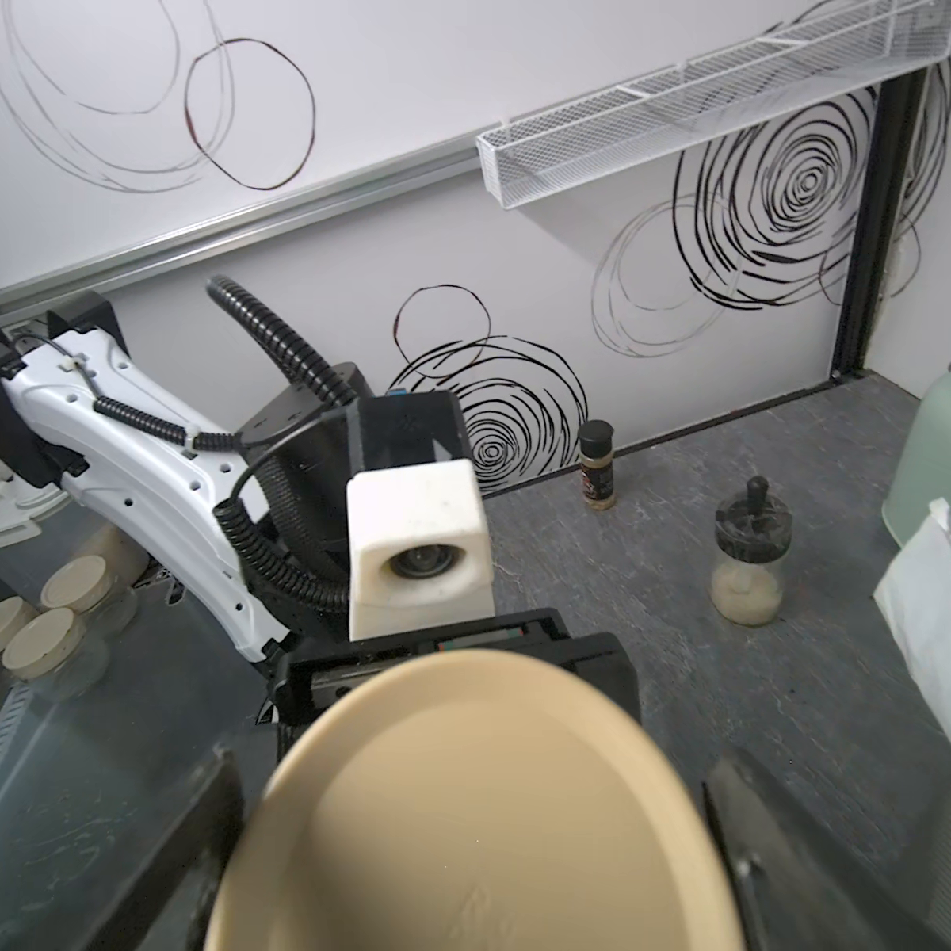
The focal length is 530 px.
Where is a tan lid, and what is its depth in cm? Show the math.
Position in the image: (472, 810)
Edge pixels: (261, 800), (691, 800)
Size in the image = 691 - 261 = 430 px
Physical size ≈ 6.4 cm
Distance = focal length · physical size / size in the image = 530 · 6.4 / 430 = 7.9 cm
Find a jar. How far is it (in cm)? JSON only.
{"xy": [753, 520], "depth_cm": 46.3}
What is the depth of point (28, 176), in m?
0.512
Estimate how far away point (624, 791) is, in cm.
7.8
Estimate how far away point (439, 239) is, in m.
0.613
